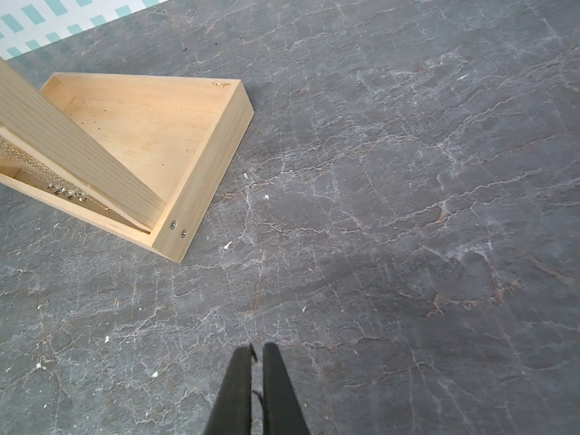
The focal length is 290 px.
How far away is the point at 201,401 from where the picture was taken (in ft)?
0.59

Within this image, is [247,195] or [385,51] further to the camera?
[385,51]

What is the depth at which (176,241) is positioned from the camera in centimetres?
21.3

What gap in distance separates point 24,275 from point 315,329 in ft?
0.95

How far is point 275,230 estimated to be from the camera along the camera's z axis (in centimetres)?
21.9

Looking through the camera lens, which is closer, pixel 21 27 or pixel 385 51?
pixel 385 51

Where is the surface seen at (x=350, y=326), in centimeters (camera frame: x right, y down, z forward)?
(3.5, 6.1, 18.1)

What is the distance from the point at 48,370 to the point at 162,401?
111 mm

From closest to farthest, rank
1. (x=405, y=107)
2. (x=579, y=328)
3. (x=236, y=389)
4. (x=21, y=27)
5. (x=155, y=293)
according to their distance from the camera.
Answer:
(x=236, y=389)
(x=579, y=328)
(x=155, y=293)
(x=405, y=107)
(x=21, y=27)

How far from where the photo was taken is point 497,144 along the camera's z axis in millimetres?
212

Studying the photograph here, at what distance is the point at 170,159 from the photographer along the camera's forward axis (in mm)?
276

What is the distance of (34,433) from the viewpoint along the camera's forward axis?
190 mm

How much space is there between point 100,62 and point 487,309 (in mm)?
540

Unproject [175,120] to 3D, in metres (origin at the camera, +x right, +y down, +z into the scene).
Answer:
(-0.127, -0.100, 0.300)

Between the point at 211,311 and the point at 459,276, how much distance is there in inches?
6.24

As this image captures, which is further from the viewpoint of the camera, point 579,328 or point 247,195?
point 247,195

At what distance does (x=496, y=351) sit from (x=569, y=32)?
23.4 cm

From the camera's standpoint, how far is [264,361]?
9.0 cm

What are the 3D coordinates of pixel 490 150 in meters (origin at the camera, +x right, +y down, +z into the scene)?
(0.134, -0.043, 0.212)

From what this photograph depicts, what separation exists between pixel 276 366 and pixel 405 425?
0.11 meters

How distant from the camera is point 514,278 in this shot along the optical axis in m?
0.18

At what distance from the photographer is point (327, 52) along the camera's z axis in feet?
0.96

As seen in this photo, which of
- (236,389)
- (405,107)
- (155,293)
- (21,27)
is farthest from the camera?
(21,27)
